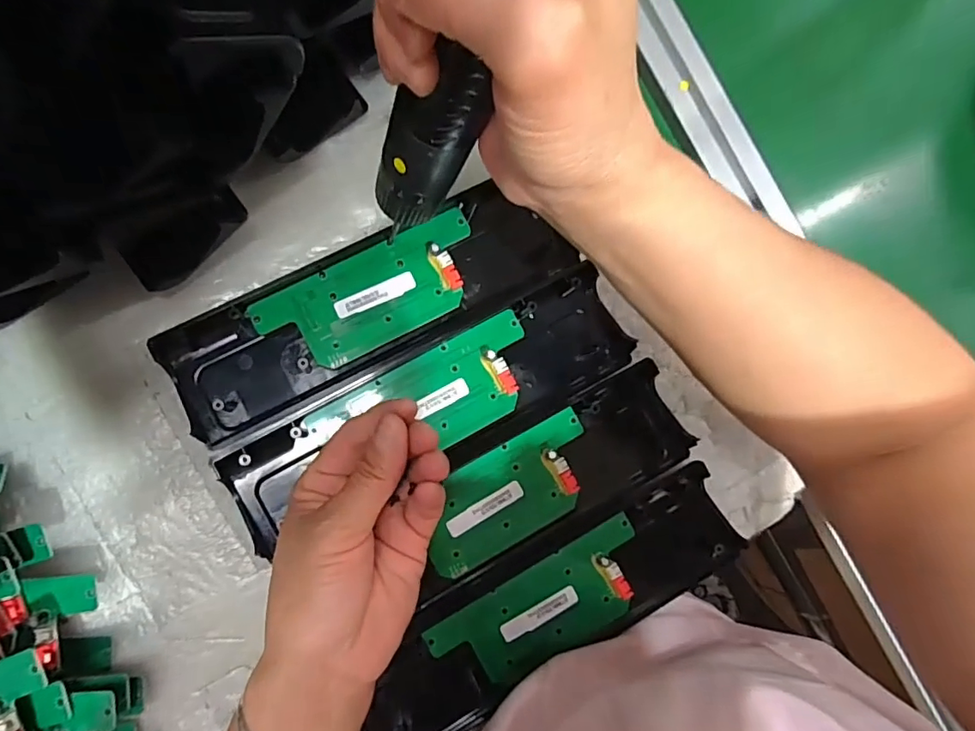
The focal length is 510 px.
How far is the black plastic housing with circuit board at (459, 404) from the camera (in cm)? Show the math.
Endpoints: (240, 513), (615, 320)
Real size ≈ 24.7 cm
Size in the image = √((615 − 240)² + (513 − 320)²) = 422 px
Distance = focal length × real size / size in the image = 510 × 24.7 / 422 = 29.9 cm
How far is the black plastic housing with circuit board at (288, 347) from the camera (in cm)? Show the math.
Endpoints: (179, 396), (546, 225)
Real size ≈ 23.9 cm
Size in the image = √((546 − 179)² + (396 − 225)²) = 405 px
Distance = focal length × real size / size in the image = 510 × 23.9 / 405 = 30.1 cm
